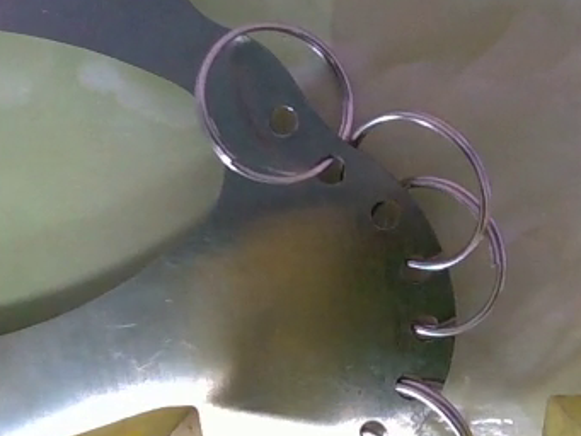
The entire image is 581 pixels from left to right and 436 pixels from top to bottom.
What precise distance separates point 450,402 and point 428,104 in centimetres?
4.7

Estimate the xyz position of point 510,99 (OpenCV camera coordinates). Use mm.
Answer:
(32, -17, 92)

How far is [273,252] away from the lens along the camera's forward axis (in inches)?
4.10

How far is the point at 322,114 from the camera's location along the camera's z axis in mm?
100

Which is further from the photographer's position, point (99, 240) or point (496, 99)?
point (99, 240)

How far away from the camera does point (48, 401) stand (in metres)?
0.120

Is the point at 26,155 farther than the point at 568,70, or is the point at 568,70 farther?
the point at 26,155

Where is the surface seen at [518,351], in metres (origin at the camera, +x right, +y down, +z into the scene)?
(0.035, 0.021, 0.101)

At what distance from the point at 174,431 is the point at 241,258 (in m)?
0.030

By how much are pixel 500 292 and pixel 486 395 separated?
1.7cm

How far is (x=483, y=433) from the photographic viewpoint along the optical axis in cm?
10.6

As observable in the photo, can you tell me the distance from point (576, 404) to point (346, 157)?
46mm

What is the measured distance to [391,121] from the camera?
97 mm

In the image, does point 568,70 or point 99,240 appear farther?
point 99,240

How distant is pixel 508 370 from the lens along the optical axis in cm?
10.2

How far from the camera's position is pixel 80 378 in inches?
4.62

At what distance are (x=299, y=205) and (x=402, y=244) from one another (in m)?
0.017

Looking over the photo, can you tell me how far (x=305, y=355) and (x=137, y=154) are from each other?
42 mm

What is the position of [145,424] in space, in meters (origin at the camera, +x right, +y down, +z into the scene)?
(-0.018, 0.026, 0.088)

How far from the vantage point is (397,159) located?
98mm

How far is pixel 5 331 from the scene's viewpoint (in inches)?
4.84
